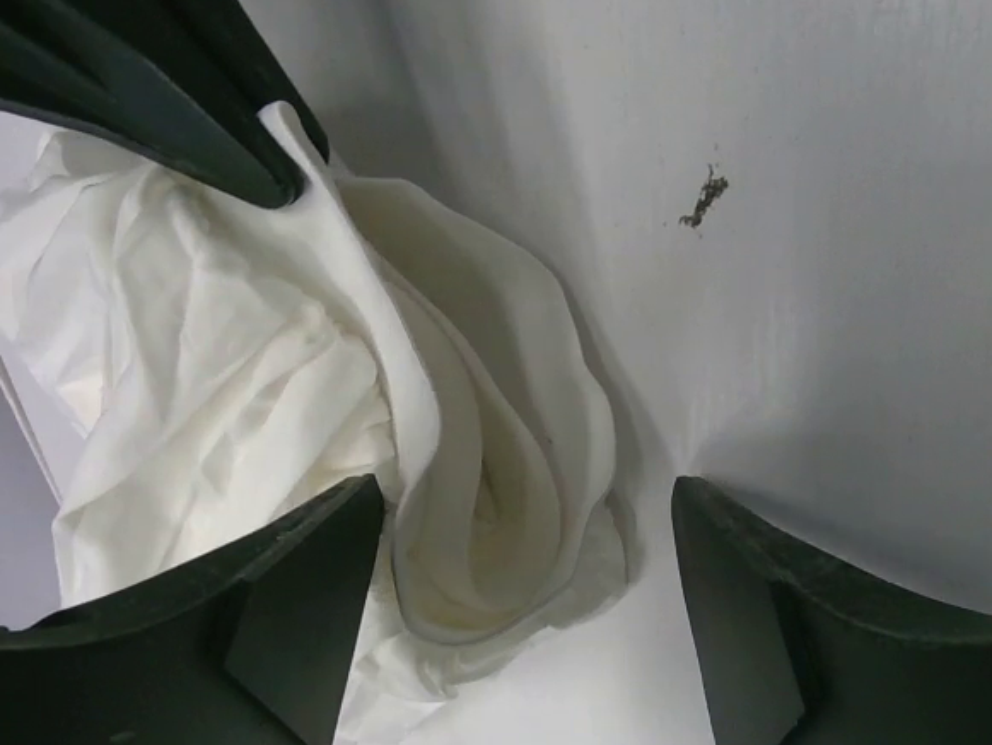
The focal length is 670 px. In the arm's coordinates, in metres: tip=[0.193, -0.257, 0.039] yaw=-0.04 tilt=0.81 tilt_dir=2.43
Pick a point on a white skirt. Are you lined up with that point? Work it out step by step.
White skirt: pixel (497, 489)
Spot straight below the gripper: (573, 458)
Gap right in the picture: about -0.015 m
Gap up in the picture: about -0.009 m
Picture right, in the arm's axes = (cos(yaw), sin(yaw)) = (cos(-0.04), sin(-0.04)) = (0.999, -0.040)
Picture up, in the arm's axes = (-sin(yaw), cos(yaw)) = (0.040, 0.999)
Move = gap right * picture right + gap up * picture up = -0.015 * (0.999, -0.040) + (-0.009) * (0.040, 0.999) = (-0.015, -0.008) m
New position = tip + move = (0.193, -0.257) + (-0.015, -0.008) = (0.178, -0.265) m
Length of the move = sqrt((-0.015)^2 + (-0.008)^2) = 0.017 m
Lined up (within 0.02 m)? 0.017 < 0.02, so yes
